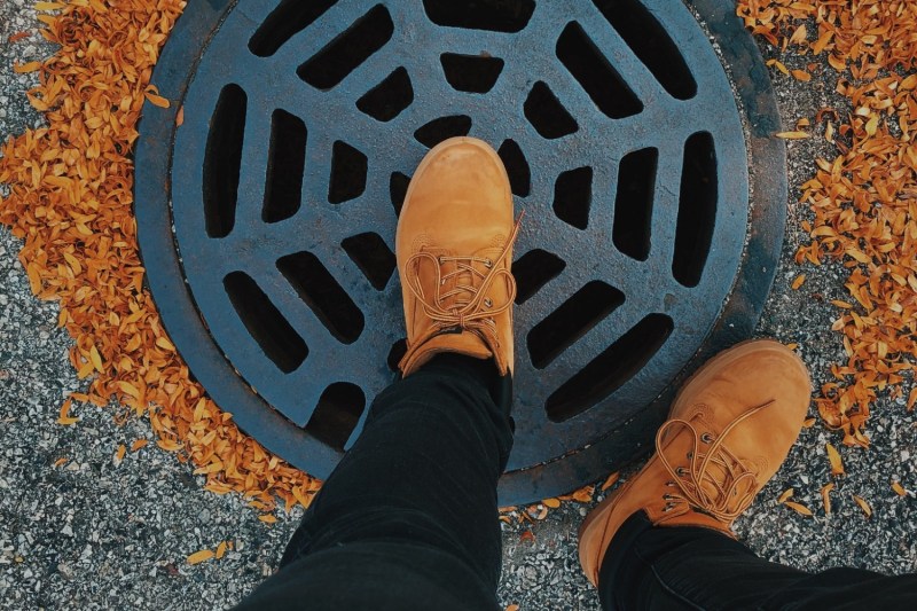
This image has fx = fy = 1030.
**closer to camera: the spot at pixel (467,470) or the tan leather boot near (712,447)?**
spot at pixel (467,470)

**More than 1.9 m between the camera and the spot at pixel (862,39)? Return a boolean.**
False

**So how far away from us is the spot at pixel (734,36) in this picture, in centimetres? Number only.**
98.8

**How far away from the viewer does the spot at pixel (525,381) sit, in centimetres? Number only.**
100.9

